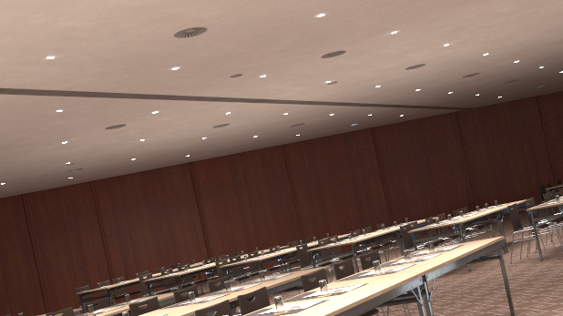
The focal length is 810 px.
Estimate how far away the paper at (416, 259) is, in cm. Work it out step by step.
Opposite edges: (387, 262), (439, 254)
Physical span ≈ 49.5 cm
Span in pixels = √((439 − 387)² + (262 − 254)²) = 53 px
Depth = focal length × physical span ÷ span in pixels = 810 × 49.5 ÷ 53 = 756.5 cm
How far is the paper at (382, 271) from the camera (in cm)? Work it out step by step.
Opposite edges: (356, 273), (413, 265)
Physical span ≈ 49.0 cm
Span in pixels = √((413 − 356)² + (273 − 265)²) = 58 px
Depth = focal length × physical span ÷ span in pixels = 810 × 49.0 ÷ 58 = 684.3 cm
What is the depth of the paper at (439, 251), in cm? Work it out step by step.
Opposite edges: (411, 255), (462, 246)
Physical span ≈ 51.4 cm
Span in pixels = √((462 − 411)² + (255 − 246)²) = 52 px
Depth = focal length × physical span ÷ span in pixels = 810 × 51.4 ÷ 52 = 800.7 cm
